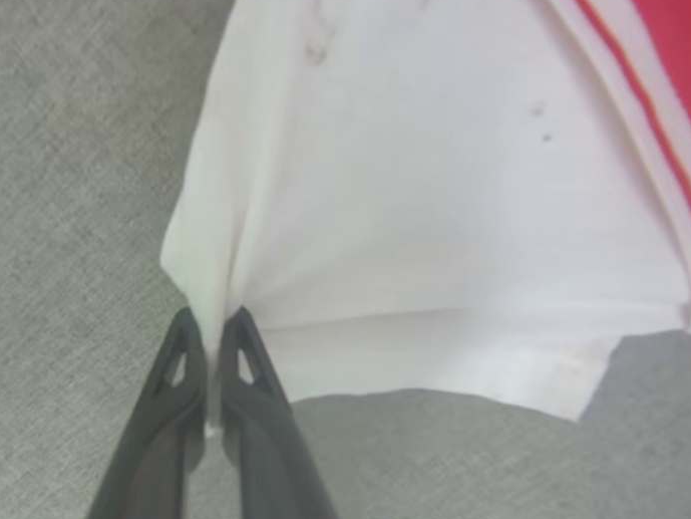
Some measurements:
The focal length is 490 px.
Q1. What depth does the camera see the white sleeve at (428, 188) at?
A1. 12.3 cm.

Q2. Tell me the distance from the viewpoint to pixel (71, 415).
A2. 13.0 cm.

Q3. At what distance from the camera does pixel (488, 406) appear?
A3. 13.9 cm.

Q4. How far apart, point to point, are pixel (57, 234) and the white sleeve at (428, 188)?
A4. 9.5 cm.

Q5. Does pixel (384, 299) fall at a range of less than 5.7 cm from the camera? Return a boolean.
A5. False

Q6. what is distance of pixel (64, 199) to the camera
A6. 11.6 cm.

Q7. does the camera sit more than 25 cm from pixel (357, 224)
Return a boolean.
A7. False

Q8. Has pixel (329, 331) got more than 30 cm of space between it and the camera? Return a boolean.
A8. False

